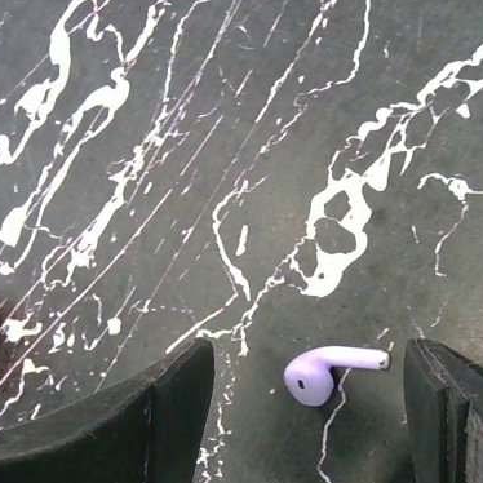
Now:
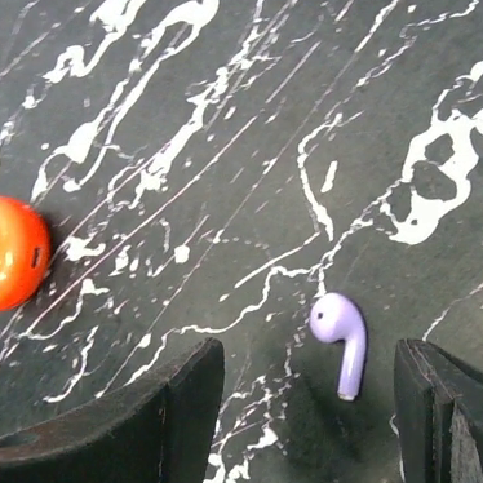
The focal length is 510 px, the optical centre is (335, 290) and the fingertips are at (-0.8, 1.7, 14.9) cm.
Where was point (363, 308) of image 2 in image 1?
[283, 361]
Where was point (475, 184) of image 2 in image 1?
[371, 235]
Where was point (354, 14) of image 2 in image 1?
[251, 88]
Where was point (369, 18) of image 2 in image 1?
[266, 90]
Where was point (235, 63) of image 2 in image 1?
[149, 141]
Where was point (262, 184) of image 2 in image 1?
[183, 252]
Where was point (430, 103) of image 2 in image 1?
[325, 164]
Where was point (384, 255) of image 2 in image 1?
[297, 309]
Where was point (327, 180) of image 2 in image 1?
[240, 243]
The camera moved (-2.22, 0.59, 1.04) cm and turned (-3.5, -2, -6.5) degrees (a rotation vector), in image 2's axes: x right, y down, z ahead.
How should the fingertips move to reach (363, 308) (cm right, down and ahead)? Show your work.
Match in image 1: (283, 361)
Lens distortion: small
Corrected for the turn = (283, 361) rotated by (3.5, 2, 6.5) degrees = (295, 324)
Shift in x = 295 - 363 = -68 px
Pixels from centre = 295 - 335 = -40 px
Depth = (focal length · move right - pixels from centre · move ahead) / shift = (510 · (-2.22) - (-40) · 1.04) / (-68) = (-1132.2 - (-41.6)) / (-68) = -1090.6 / (-68) = 16.0 cm
Right of the camera = (x - centre x) · depth / focal length = (363 - 335) · 16.0 / 510 = 0.9 cm
Down from the camera = (y - centre y) · depth / focal length = (308 - 290) · 16.0 / 510 = 0.6 cm
Offset = (right, down, depth) - fingertips = (0.9, 0.6, 16.0) - (-0.8, 1.7, 14.9) = (1.7, -1.1, 1.1) cm
Between the fingers? no
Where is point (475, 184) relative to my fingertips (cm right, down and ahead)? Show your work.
Match in image 1: (371, 235)
Lens distortion: small
Corrected for the turn = (371, 235) rotated by (3.5, 2, 6.5) degrees = (397, 209)
Shift in x = 397 - 475 = -78 px
Pixels from centre = 397 - 335 = 62 px
Depth = (focal length · move right - pixels from centre · move ahead) / shift = (510 · (-2.22) - 62 · 1.04) / (-78) = (-1132.2 - 64.48) / (-78) = -1196.68 / (-78) = 15.3 cm
Right of the camera = (x - centre x) · depth / focal length = (475 - 335) · 15.3 / 510 = 4.2 cm
Down from the camera = (y - centre y) · depth / focal length = (184 - 290) · 15.3 / 510 = -3.2 cm
Offset = (right, down, depth) - fingertips = (4.2, -3.2, 15.3) - (-0.8, 1.7, 14.9) = (5.0, -4.9, 0.4) cm
Between the fingers? no
